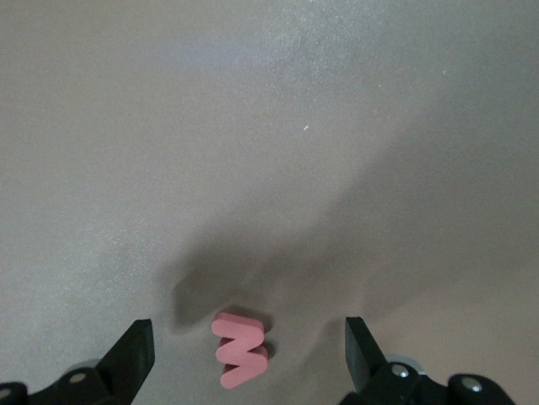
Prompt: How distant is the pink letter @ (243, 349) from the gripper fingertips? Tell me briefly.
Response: The Euclidean distance from the gripper fingertips to the pink letter @ (243, 349) is 1.3 cm.

